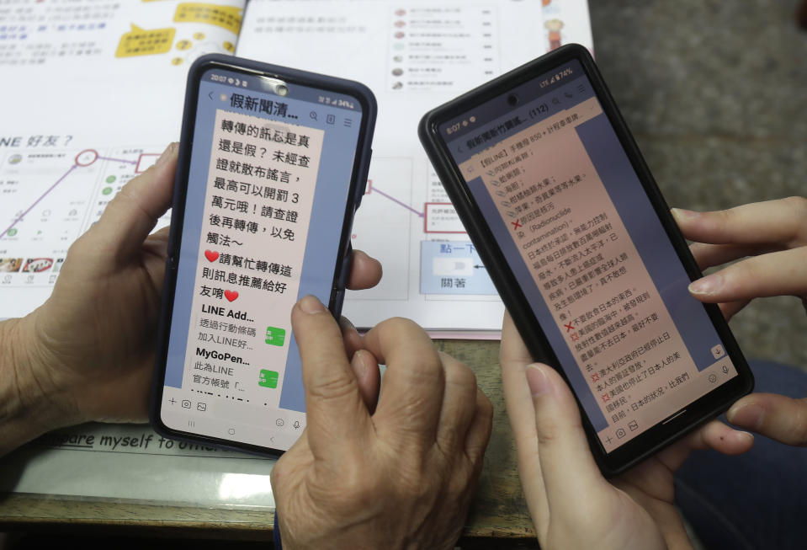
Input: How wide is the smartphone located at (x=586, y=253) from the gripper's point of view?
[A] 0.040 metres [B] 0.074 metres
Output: B
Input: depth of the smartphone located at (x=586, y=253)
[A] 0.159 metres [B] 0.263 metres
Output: B
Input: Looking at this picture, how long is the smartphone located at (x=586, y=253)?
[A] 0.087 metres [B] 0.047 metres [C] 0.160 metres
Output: C
